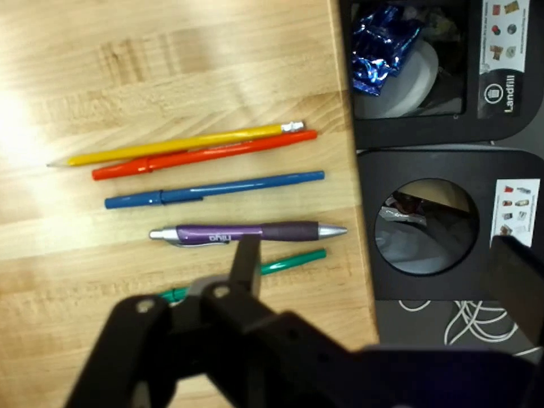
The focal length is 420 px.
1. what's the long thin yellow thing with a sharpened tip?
It's a pencil.
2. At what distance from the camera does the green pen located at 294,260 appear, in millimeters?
It's 297 mm away.
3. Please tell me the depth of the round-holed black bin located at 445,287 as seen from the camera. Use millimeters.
Approximately 840 mm.
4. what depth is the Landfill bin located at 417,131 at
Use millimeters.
754 mm or so.
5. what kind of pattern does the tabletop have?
light wood grain
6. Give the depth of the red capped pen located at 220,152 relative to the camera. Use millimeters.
That's 281 mm.
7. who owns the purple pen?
can't tell from the photo
